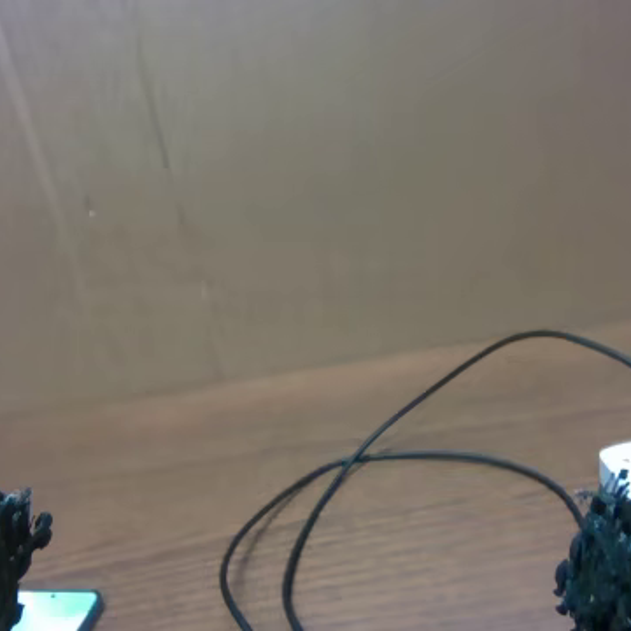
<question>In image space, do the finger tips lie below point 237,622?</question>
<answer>no</answer>
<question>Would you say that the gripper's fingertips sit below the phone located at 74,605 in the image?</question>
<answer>no</answer>
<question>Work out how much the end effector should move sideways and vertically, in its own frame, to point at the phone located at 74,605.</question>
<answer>15.6 centimeters to the left; 26.0 centimeters down</answer>
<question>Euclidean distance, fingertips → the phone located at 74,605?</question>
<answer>around 35.6 centimeters</answer>
